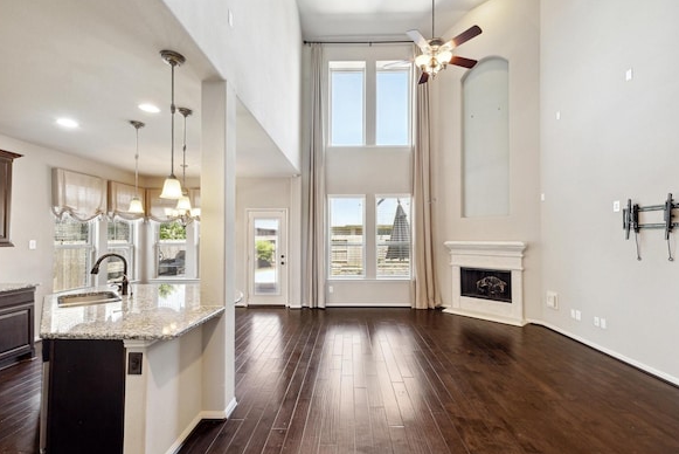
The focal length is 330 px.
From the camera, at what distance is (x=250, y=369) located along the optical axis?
11.6 ft

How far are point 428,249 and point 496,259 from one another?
4.12 ft

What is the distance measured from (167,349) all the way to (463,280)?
213 inches

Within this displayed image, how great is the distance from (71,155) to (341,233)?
4.76 m

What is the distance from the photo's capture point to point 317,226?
6.75 metres

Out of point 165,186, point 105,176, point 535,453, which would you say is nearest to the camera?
point 535,453

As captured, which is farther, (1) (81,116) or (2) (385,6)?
(2) (385,6)

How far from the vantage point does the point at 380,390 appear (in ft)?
10.1

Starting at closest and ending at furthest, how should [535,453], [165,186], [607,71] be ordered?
1. [535,453]
2. [165,186]
3. [607,71]

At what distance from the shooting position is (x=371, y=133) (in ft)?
23.0

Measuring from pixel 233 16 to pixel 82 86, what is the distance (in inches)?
53.4

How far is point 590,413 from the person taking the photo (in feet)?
8.68

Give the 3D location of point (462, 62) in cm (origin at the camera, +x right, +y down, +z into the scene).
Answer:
(162, -217, 439)

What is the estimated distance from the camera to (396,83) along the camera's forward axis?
23.5ft

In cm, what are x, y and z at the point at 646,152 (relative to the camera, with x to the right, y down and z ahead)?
(327, -79, 353)

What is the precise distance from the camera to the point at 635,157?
368 centimetres

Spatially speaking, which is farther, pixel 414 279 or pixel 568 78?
pixel 414 279

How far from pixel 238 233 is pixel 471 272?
4.62 m

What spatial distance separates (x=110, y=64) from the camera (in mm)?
2353

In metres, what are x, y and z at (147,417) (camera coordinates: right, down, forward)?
(-1.08, 1.07, 1.85)

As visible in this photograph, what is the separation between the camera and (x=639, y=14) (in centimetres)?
365

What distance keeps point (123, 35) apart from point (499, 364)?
442cm

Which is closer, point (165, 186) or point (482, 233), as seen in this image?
point (165, 186)
